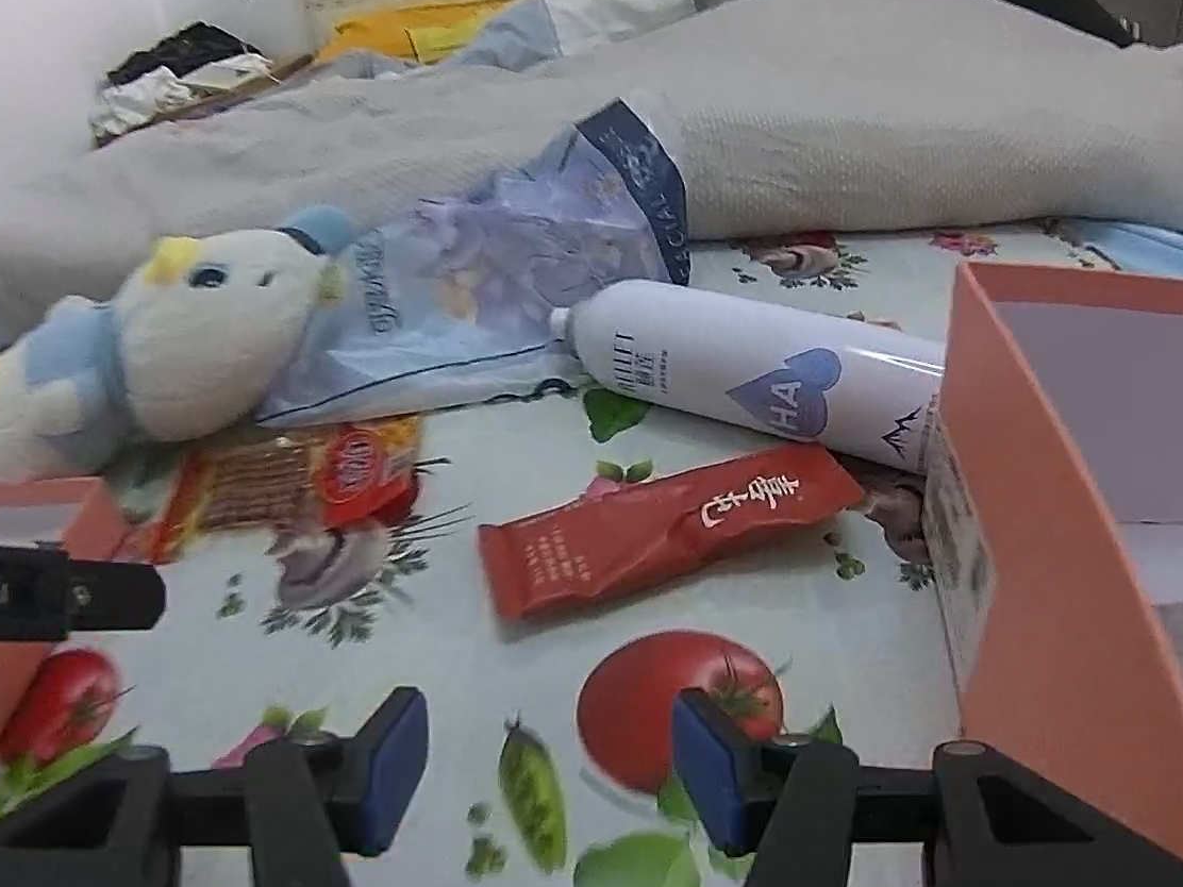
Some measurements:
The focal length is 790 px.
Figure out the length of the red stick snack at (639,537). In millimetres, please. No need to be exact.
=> Around 149 millimeters.
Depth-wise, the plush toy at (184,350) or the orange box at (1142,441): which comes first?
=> The orange box.
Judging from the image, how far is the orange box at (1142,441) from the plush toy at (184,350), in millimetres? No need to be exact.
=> Around 444 millimeters.
